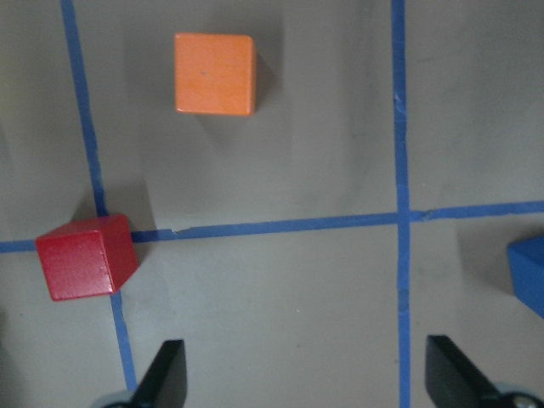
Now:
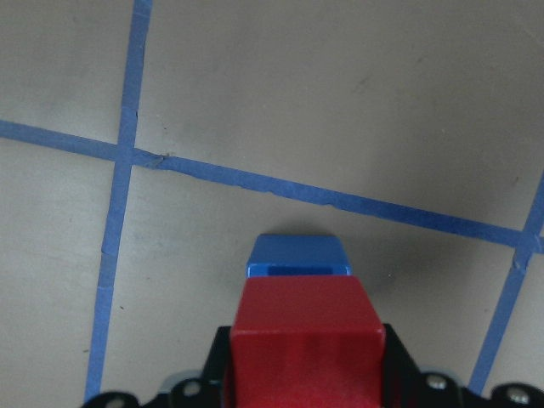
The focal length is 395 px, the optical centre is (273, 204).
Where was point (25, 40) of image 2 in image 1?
[322, 160]
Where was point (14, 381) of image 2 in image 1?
[345, 398]
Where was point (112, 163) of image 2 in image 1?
[395, 225]
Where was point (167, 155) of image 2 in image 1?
[434, 208]
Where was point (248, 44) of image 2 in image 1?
[477, 121]
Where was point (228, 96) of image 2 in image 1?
[469, 158]
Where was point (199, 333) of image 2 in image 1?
[476, 325]
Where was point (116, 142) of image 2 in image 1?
[396, 210]
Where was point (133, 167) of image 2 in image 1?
[411, 224]
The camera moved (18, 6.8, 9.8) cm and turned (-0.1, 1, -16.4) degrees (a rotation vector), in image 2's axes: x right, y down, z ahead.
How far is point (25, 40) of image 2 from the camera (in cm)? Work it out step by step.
Match in image 1: (322, 160)
Lens distortion: small
Without the rotation = (322, 160) rotated by (0.1, -1, 16.4) degrees = (326, 174)
Shift in x = 326 - 25 = 301 px
Pixels from centre = 326 - 273 = 53 px
Depth = (focal length × move right - pixels from centre × move ahead) / shift = (395 × 18 - 53 × 9.8) / 301 = (7110 - 519.4) / 301 = 6590.6 / 301 = 21.9 cm
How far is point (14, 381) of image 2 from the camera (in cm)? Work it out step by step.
Match in image 1: (345, 398)
Lens distortion: small
Without the rotation = (345, 398) rotated by (0.1, -1, 16.4) degrees = (281, 408)
Shift in x = 281 - 14 = 267 px
Pixels from centre = 281 - 273 = 8 px
Depth = (focal length × move right - pixels from centre × move ahead) / shift = (395 × 18 - 8 × 9.8) / 267 = (7110 - 78.4) / 267 = 7031.6 / 267 = 26.3 cm
